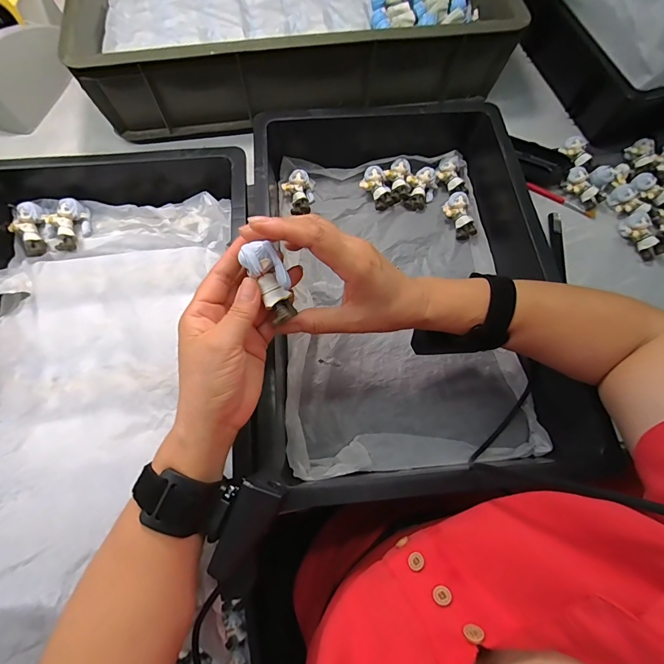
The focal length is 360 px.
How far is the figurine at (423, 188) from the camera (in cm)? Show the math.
Endpoints: (421, 168), (421, 210)
Actual size ≈ 5.8 cm
Size in pixels = 210 − 168 = 42 px
Depth = focal length × actual size ÷ size in pixels = 360 × 5.8 ÷ 42 = 49.7 cm
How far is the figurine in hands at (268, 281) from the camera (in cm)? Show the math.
Endpoints: (251, 242), (294, 316)
Actual size ≈ 6.2 cm
Size in pixels = √((294 − 251)² + (316 − 242)²) = 86 px
Depth = focal length × actual size ÷ size in pixels = 360 × 6.2 ÷ 86 = 26.0 cm
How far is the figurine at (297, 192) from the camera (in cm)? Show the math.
Endpoints: (297, 169), (297, 215)
Actual size ≈ 6.4 cm
Size in pixels = 215 − 169 = 46 px
Depth = focal length × actual size ÷ size in pixels = 360 × 6.4 ÷ 46 = 50.1 cm
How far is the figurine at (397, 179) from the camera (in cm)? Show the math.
Endpoints: (395, 160), (405, 200)
Actual size ≈ 5.9 cm
Size in pixels = √((405 − 395)² + (200 − 160)²) = 41 px
Depth = focal length × actual size ÷ size in pixels = 360 × 5.9 ÷ 41 = 51.8 cm
